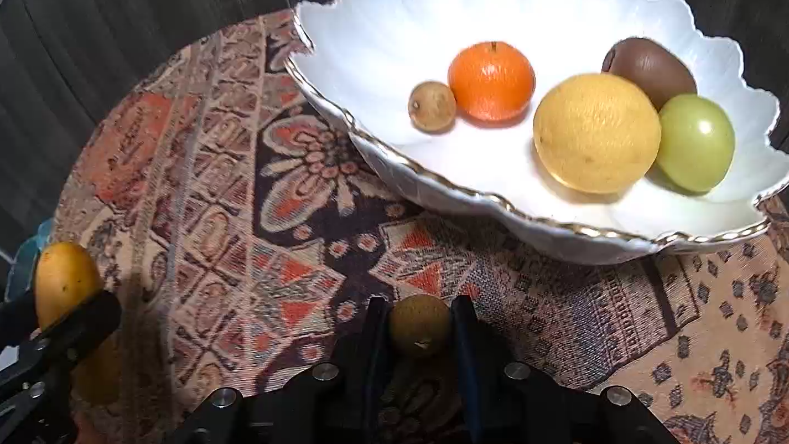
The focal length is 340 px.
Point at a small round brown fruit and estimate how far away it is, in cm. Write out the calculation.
Location: (430, 104)
Edge pixels: (408, 107), (456, 107)
Size in the image = 456 - 408 = 48 px
Actual size ~ 2.4 cm
Distance = focal length * actual size / size in the image = 340 * 2.4 / 48 = 17.0 cm
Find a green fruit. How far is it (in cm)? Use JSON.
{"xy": [695, 154], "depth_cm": 11.6}
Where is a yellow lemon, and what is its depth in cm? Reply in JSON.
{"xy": [596, 124], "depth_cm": 11.5}
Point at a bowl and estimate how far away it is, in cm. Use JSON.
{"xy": [393, 29], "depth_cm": 20.3}
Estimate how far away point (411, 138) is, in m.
0.169
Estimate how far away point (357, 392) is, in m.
0.072
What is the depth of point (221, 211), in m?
0.167
